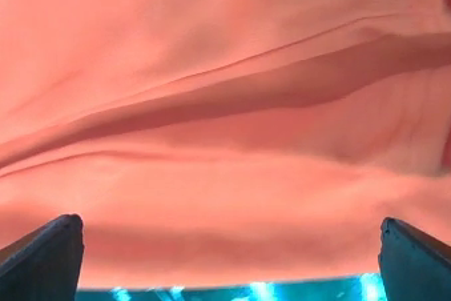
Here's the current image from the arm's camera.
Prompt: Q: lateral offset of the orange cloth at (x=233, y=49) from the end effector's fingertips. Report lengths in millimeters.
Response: Estimate: 2mm right.

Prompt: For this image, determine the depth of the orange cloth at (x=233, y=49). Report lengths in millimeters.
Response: The depth is 182mm.

